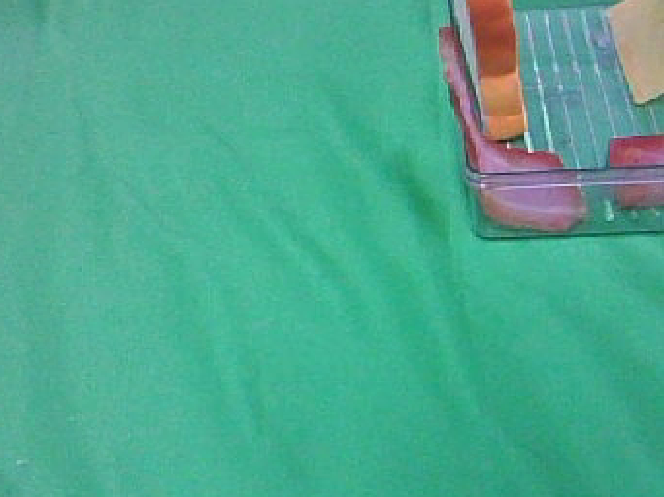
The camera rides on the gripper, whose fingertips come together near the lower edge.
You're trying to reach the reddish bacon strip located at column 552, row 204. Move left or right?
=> Right.
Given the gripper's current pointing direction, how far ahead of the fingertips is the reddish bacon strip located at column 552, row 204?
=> About 12.4 in.
